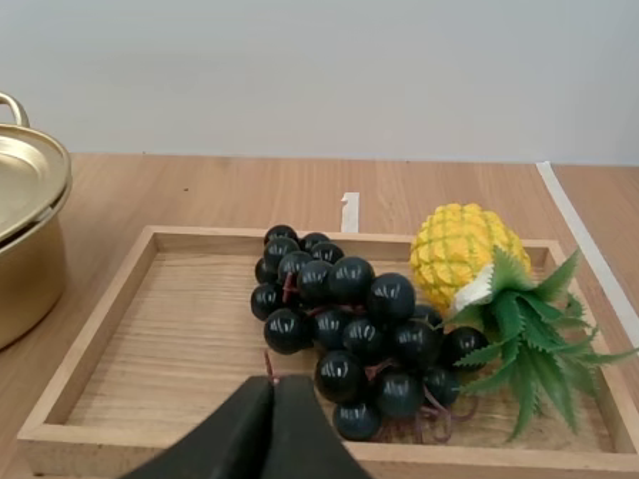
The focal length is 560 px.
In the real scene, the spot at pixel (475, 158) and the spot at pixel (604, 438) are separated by 11.2 in, point to point.
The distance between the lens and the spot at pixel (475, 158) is 18.6 in.
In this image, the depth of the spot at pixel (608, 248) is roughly 14.4 in.
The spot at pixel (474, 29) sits 16.2 in from the camera.
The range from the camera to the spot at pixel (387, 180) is 17.8 in.
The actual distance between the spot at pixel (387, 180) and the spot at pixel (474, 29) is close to 5.2 in.
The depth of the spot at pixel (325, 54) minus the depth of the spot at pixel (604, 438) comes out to 7.7 in.
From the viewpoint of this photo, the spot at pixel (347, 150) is 18.8 in away.
